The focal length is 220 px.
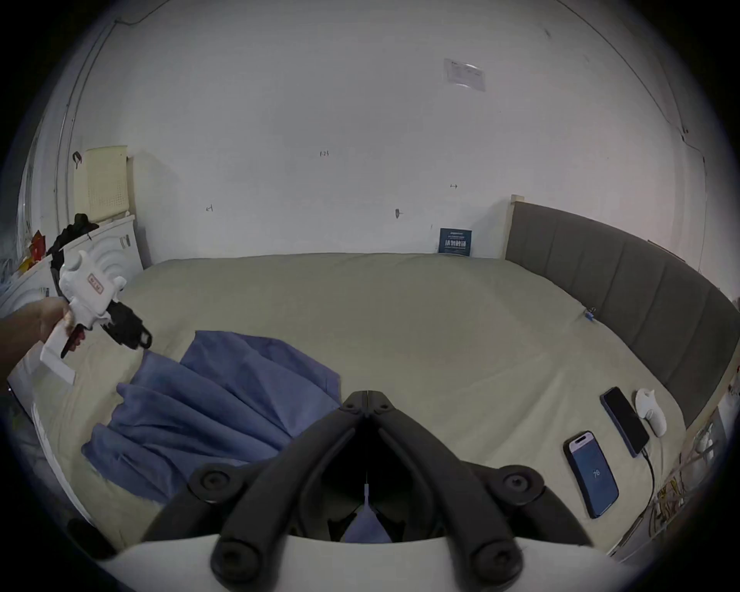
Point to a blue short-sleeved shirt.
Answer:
[223,400]

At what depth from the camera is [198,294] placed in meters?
0.579

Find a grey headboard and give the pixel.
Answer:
(620,288)

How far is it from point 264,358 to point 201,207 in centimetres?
108.4

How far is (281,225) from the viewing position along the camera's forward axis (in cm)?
97.3

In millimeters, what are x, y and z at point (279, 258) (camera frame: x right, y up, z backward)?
(-405, 170, -916)

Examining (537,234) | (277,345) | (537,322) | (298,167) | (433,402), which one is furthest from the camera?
(298,167)

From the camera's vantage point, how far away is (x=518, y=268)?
803 millimetres

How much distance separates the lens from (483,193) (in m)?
0.938

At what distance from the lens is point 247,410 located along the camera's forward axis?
0.774ft

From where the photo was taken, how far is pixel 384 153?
2.794 ft

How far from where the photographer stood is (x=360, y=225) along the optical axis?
0.999 m

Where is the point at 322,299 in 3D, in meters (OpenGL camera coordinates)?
(-0.128, -0.007, -0.575)

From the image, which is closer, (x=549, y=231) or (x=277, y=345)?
(x=277, y=345)

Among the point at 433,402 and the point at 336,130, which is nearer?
the point at 433,402

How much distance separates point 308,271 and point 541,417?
775mm

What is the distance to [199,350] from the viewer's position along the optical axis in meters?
0.346

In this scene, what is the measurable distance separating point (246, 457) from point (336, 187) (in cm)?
100.1

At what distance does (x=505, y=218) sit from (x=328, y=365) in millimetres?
1146
